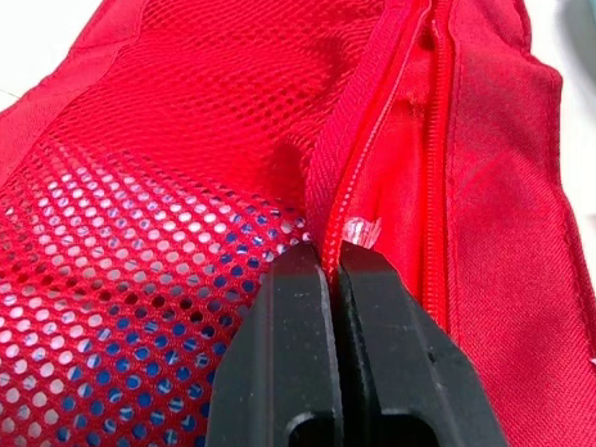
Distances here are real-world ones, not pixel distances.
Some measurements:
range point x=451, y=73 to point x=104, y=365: 0.12 m
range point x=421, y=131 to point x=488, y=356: 0.06 m
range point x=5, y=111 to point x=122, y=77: 0.04 m
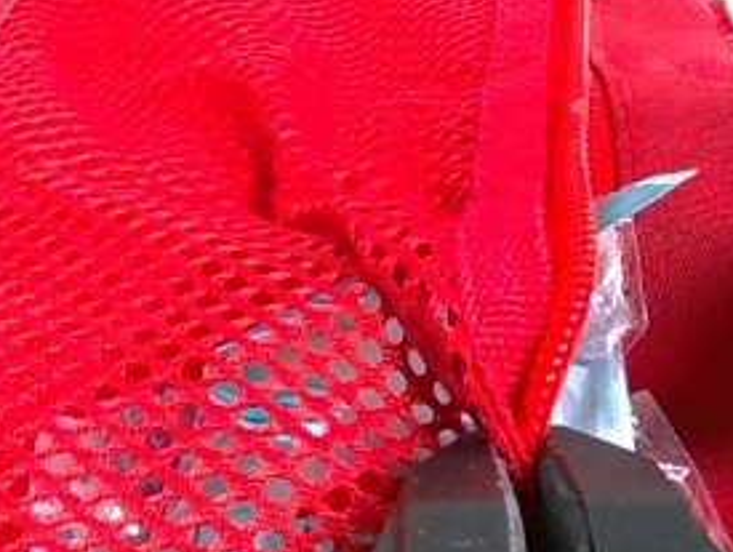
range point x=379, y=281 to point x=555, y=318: 0.02 m
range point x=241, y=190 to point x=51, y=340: 0.03 m
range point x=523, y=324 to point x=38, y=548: 0.05 m
